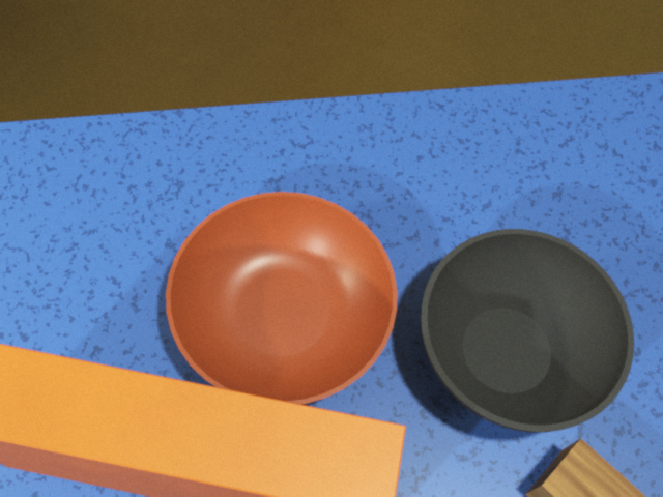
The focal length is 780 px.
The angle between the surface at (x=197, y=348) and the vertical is 35°.
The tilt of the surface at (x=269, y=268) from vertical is 87°.
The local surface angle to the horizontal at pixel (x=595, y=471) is 0°.
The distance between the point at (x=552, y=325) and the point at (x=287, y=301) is 188 millimeters.
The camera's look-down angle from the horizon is 64°.
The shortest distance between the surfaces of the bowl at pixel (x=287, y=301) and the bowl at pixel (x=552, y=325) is 17 millimeters.
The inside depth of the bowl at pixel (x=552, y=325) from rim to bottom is 52 millimeters.
